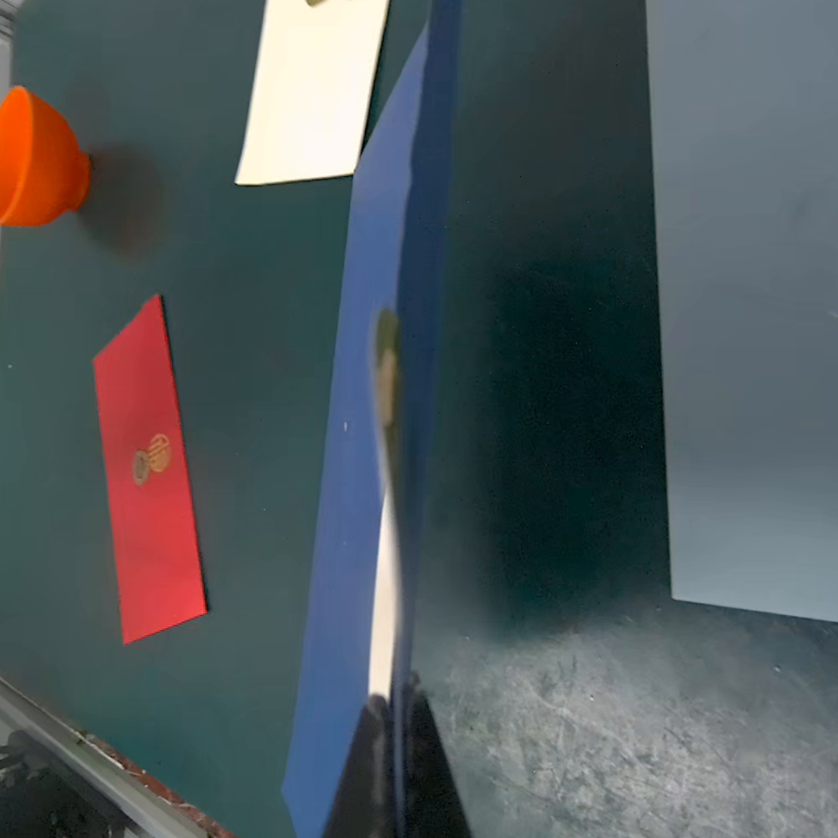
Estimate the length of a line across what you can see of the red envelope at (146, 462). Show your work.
True span ~ 21.8 cm
Opposite edges: (131, 321), (165, 628)
Apparent span = sqrt((165 - 131)**2 + (628 - 321)**2) = 309 px
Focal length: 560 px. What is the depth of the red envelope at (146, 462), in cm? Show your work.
Distance from the camera = focal length * true span / apparent span = 560 * 21.8 / 309 = 39.5 cm
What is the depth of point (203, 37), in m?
0.411
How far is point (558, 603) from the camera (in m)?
0.218
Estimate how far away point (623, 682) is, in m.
0.201
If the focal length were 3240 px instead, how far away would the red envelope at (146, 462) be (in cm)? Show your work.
Distance from the camera = focal length * true span / apparent span = 3240 * 21.8 / 309 = 228.6 cm
